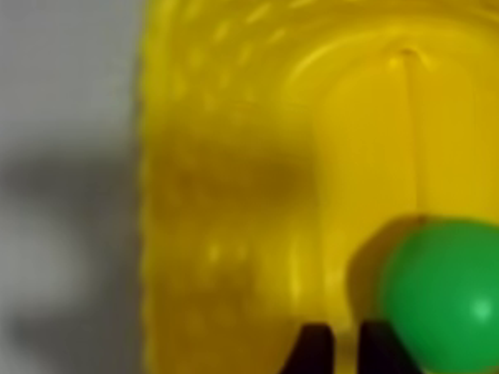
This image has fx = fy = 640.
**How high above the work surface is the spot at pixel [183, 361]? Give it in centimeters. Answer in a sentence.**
Its height is 10.1 cm.

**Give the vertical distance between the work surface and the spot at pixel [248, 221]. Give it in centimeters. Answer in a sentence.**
Its height is 3.6 cm.

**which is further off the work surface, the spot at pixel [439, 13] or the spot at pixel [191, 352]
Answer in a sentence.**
It's the spot at pixel [191, 352].

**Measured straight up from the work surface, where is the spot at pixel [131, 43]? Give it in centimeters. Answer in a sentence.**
It's 0.0 cm up.

